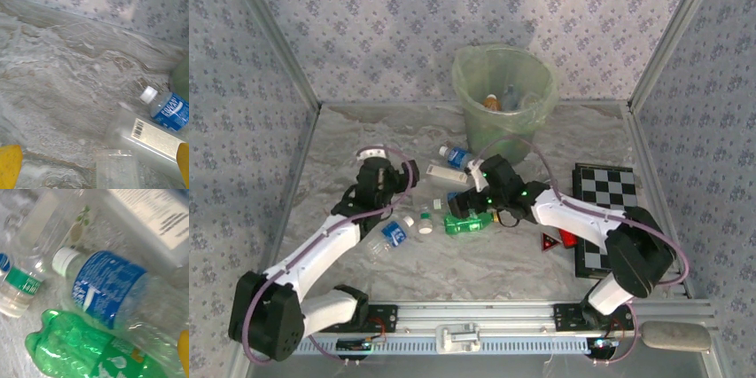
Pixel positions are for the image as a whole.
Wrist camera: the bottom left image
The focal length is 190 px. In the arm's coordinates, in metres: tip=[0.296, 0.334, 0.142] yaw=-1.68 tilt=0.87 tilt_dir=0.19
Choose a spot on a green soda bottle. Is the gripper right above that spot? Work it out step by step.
Green soda bottle: at (90, 357)
Going straight down, the gripper lands at: (112, 342)
Gap right in the image ≈ -0.016 m
Gap up in the image ≈ -0.012 m
Image right, in the arm's axes = (cos(yaw), sin(yaw)) = (cos(-1.68), sin(-1.68)) = (-0.109, -0.994)
Image up, in the arm's axes = (-sin(yaw), cos(yaw)) = (0.994, -0.109)
Move = gap right × image right + gap up × image up = -0.016 × (-0.109, -0.994) + (-0.012) × (0.994, -0.109) = (-0.010, 0.017) m
New position = tip + move = (0.296, 0.334) + (-0.010, 0.017) = (0.286, 0.351) m
Distance to move = √((-0.010)² + 0.017²) = 0.01972 m
Lined up (within 0.02 m)? 0.01972 < 0.02, so yes
